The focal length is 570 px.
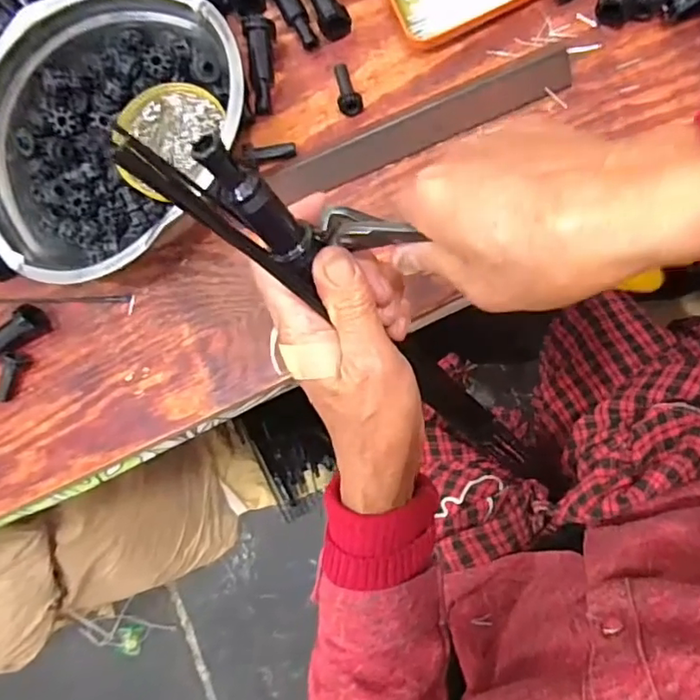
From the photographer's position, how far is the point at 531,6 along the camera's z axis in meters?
0.408

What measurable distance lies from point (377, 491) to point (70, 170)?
0.350m

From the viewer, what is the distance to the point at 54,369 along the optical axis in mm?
482

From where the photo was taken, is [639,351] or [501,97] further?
[639,351]

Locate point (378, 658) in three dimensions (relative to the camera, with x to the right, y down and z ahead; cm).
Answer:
(1.7, 16.8, 30.7)

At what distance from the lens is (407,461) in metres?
0.293

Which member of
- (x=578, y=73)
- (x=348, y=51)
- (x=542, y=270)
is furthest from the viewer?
(x=348, y=51)

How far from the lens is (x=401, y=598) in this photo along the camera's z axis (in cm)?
30.9

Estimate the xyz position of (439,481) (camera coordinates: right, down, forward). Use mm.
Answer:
(90, 130, 551)

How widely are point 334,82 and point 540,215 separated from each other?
0.307 metres

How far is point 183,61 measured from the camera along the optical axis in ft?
1.466

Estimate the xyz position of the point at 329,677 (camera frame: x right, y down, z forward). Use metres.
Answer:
(-0.009, 0.181, 0.316)

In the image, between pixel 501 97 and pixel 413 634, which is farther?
pixel 501 97

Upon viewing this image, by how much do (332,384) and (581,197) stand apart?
0.142 m

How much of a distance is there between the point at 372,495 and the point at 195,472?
933 mm

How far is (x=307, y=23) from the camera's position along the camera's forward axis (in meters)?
0.449

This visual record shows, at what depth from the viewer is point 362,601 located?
300mm

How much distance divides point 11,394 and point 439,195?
409 millimetres

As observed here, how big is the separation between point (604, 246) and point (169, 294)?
1.169ft

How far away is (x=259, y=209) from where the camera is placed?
249mm

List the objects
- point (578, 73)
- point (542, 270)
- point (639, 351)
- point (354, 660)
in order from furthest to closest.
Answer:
point (639, 351), point (578, 73), point (354, 660), point (542, 270)

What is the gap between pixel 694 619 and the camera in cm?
22.9

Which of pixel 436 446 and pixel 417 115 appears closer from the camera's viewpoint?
pixel 417 115
